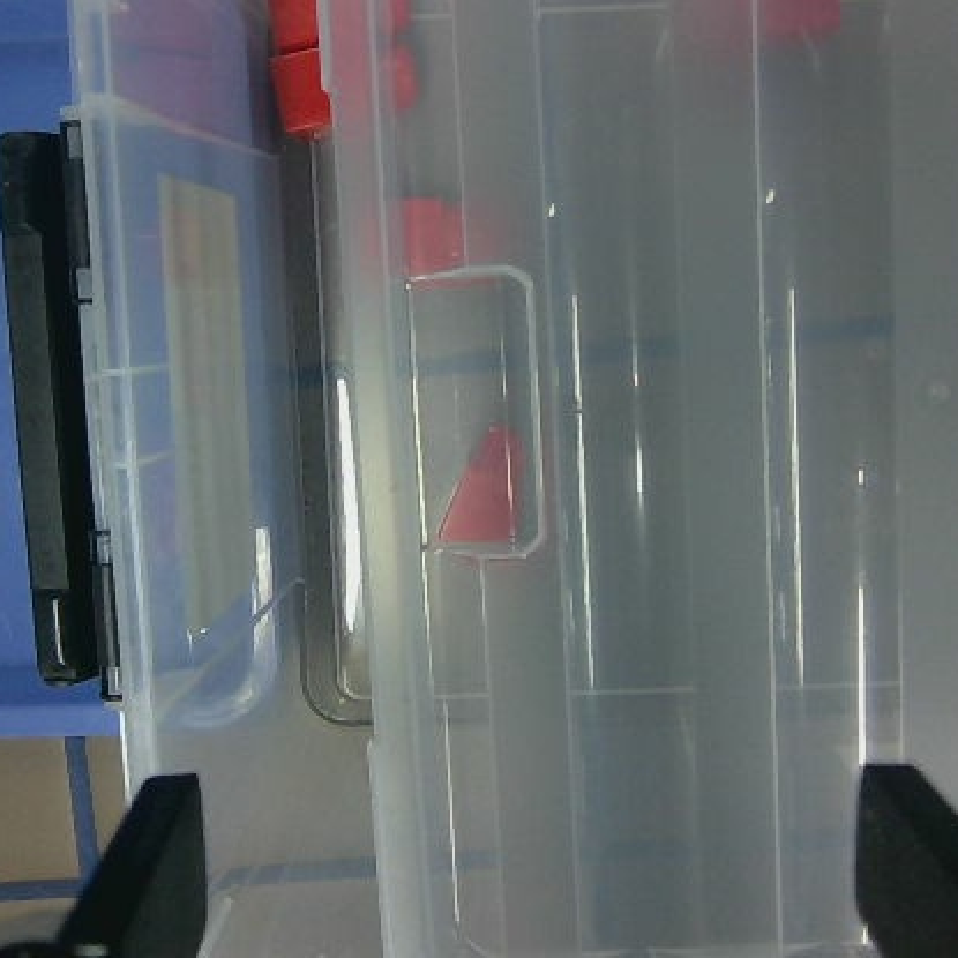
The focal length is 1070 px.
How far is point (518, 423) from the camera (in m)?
0.48
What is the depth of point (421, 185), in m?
0.46
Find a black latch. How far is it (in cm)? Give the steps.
Location: (42, 167)
Opposite edges: (37, 132), (76, 682)
Apparent span = √((76 − 37)² + (682 − 132)²) = 551 px
True span ≈ 17.2 cm
Distance = focal length × true span ÷ apparent span = 1070 × 17.2 ÷ 551 = 33.4 cm
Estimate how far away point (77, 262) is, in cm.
31.4
